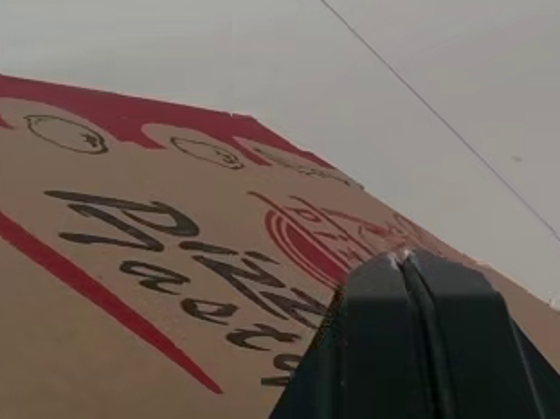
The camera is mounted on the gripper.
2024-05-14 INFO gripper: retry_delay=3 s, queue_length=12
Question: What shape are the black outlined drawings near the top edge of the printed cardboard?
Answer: They are roughly oval.

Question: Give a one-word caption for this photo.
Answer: Packaging

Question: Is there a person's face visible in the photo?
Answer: No, there isn't.

Question: From the point at 44,349, how far is the point at 240,347 in centimeters? Round it.
Answer: 3 centimeters

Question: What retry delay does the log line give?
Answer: 3 s

